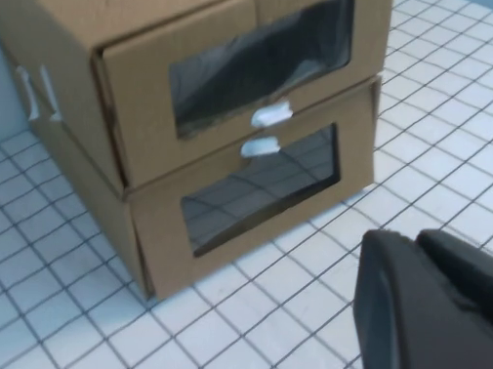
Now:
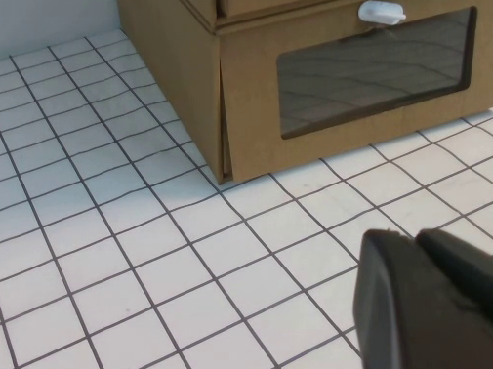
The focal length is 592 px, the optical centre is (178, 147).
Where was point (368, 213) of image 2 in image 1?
[274, 313]
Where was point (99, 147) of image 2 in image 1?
[32, 275]
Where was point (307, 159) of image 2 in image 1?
[218, 265]
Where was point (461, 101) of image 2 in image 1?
[336, 188]
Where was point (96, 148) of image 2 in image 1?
[29, 277]
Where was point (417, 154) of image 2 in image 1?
[307, 244]
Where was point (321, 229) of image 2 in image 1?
[238, 336]
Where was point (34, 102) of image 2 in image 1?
out of view
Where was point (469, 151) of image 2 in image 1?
[348, 235]
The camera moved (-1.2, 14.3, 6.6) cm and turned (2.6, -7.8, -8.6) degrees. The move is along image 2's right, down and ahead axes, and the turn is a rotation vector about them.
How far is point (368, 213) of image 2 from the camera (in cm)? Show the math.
In image 1: (274, 313)
Lens distortion: small
Corrected for the turn = (274, 313) rotated by (-2.6, 7.8, 8.6) degrees = (331, 367)
Shift in y = 367 - 213 = 154 px
Pixels from centre = 367 - 147 = 220 px
Depth = (focal length * move down - pixels from centre * move ahead) / shift = (592 * 14.3 - 220 * 6.6) / 154 = (8465.6 - 1452) / 154 = 7013.6 / 154 = 45.5 cm
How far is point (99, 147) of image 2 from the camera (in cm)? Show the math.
In image 1: (32, 275)
Lens distortion: small
Corrected for the turn = (32, 275) rotated by (-2.6, 7.8, 8.6) degrees = (95, 283)
Shift in y = 283 - 147 = 136 px
Pixels from centre = 283 - 147 = 136 px
Depth = (focal length * move down - pixels from centre * move ahead) / shift = (592 * 14.3 - 136 * 6.6) / 136 = (8465.6 - 897.6) / 136 = 7568 / 136 = 55.6 cm
